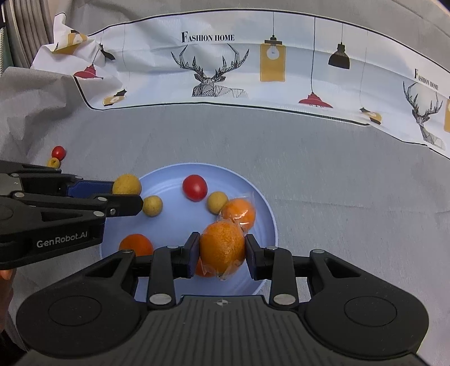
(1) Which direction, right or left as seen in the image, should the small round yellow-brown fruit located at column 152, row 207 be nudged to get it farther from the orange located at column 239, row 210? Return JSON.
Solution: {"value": "left"}
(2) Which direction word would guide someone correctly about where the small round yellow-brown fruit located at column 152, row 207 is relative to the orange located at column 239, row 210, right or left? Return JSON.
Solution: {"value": "left"}
